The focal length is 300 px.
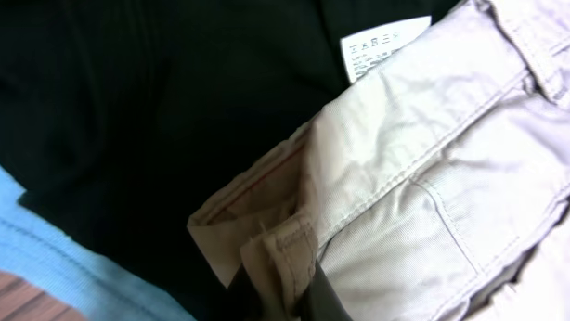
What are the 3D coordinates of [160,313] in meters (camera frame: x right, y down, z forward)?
(-0.051, 0.062, 0.120)

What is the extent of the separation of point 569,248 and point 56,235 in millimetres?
214

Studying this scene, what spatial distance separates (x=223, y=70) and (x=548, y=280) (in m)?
0.162

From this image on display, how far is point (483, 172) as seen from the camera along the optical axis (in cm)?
11.2

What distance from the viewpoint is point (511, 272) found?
0.407ft

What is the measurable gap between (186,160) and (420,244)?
3.39 inches

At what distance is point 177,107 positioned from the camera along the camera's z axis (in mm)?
97

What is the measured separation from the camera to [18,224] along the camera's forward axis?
105 millimetres

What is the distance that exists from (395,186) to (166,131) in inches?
3.12

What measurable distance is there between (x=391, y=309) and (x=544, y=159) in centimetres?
8.6

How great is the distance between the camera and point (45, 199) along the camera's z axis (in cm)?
9.2

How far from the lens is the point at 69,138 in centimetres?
8.8

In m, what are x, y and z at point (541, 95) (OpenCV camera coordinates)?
(0.103, -0.026, 0.122)

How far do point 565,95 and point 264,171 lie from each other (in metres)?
0.126

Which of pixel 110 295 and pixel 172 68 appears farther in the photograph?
pixel 110 295

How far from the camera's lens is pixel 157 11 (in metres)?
0.087

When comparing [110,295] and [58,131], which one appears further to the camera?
[110,295]

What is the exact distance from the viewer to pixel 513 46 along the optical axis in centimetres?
11.8

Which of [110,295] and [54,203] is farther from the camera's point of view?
[110,295]

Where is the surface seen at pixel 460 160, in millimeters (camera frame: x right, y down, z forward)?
(63, 0, 109)

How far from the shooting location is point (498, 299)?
0.121 metres
